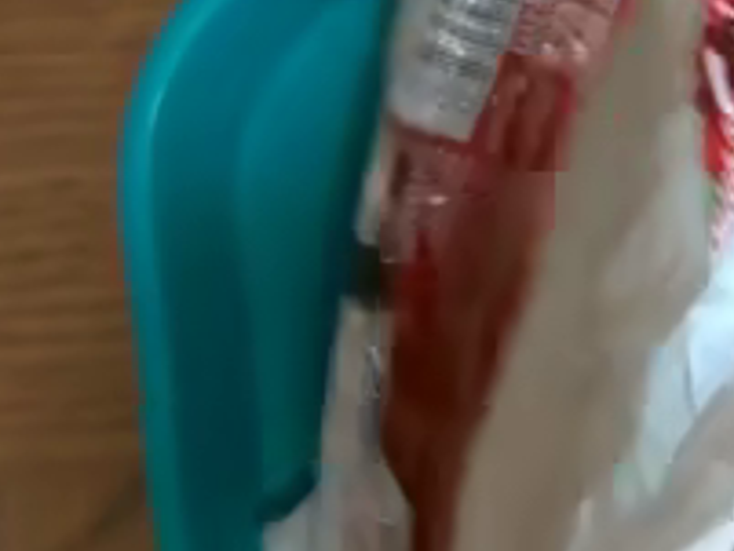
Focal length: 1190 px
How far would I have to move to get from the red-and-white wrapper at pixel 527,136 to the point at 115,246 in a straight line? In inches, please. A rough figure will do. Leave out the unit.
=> 3
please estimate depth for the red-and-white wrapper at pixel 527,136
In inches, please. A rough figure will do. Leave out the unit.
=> 7
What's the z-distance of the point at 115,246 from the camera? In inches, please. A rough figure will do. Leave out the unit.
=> 9
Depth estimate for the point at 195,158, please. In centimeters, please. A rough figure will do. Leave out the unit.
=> 21
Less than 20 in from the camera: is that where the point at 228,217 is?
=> yes
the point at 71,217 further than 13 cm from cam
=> yes
